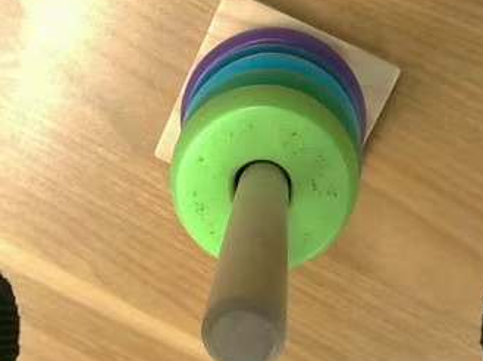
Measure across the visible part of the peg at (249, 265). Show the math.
Real span ≈ 1.4 cm
Edge pixels: (218, 258), (288, 275)
Span in pixels = sqrt((288 - 218)^2 + (275 - 258)^2) = 72 px
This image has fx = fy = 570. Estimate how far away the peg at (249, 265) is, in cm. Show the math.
Depth = focal length * real span / span in pixels = 570 * 1.4 / 72 = 11.1 cm
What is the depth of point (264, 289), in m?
0.095
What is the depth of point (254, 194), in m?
0.140
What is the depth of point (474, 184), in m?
0.274
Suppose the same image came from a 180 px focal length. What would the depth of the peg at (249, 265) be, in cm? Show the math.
Depth = focal length * real span / span in pixels = 180 * 1.4 / 72 = 3.5 cm
